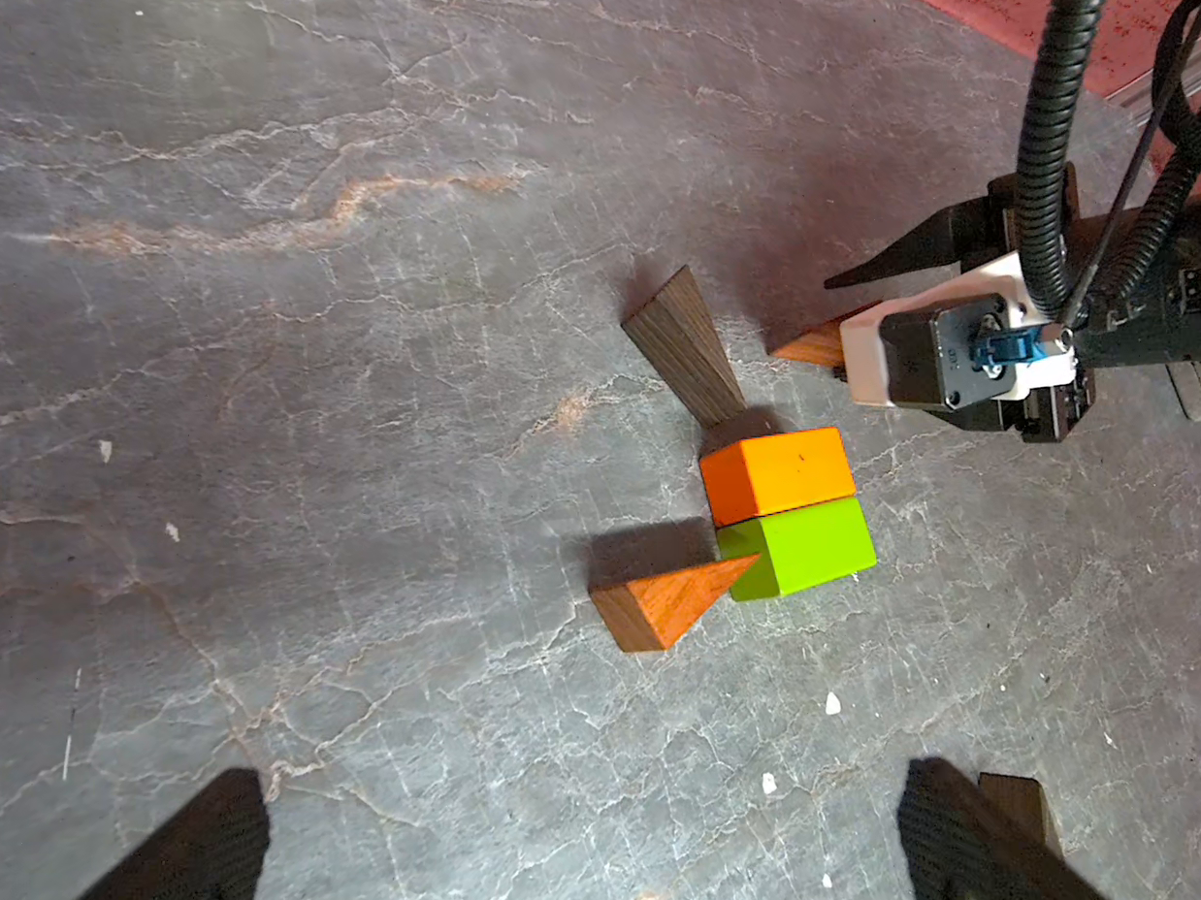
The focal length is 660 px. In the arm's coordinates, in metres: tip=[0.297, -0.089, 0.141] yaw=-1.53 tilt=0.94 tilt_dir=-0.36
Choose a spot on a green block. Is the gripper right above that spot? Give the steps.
Green block: at (815, 541)
Where the gripper would land: (390, 743)
Offset right in the image ≈ 0.161 m
Offset up in the image ≈ 0.068 m
Image right, in the arm's axes = (cos(yaw), sin(yaw)) = (cos(-1.53), sin(-1.53)) = (0.041, -0.999)
Image up, in the arm's axes = (-sin(yaw), cos(yaw)) = (0.999, 0.041)
Move = offset right · image right + offset up · image up = 0.161 · (0.041, -0.999) + 0.068 · (0.999, 0.041) = (0.075, -0.158) m
Goal = tip + move = (0.297, -0.089) + (0.075, -0.158) = (0.372, -0.247) m
Length of the move = √(0.075² + (-0.158)²) = 0.175 m
Lined up (within 0.02 m)? 0.175 ≥ 0.02, so no
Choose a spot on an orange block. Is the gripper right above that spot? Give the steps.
Orange block: at (776, 472)
Where the gripper would land: (390, 743)
Offset right in the image ≈ 0.142 m
Offset up in the image ≈ 0.093 m
Image right, in the arm's axes = (cos(yaw), sin(yaw)) = (cos(-1.53), sin(-1.53)) = (0.041, -0.999)
Image up, in the arm's axes = (-sin(yaw), cos(yaw)) = (0.999, 0.041)
Move = offset right · image right + offset up · image up = 0.142 · (0.041, -0.999) + 0.093 · (0.999, 0.041) = (0.099, -0.138) m
Goal = tip + move = (0.297, -0.089) + (0.099, -0.138) = (0.396, -0.227) m
Length of the move = √(0.099² + (-0.138)²) = 0.170 m
Lined up (within 0.02 m)? 0.170 ≥ 0.02, so no
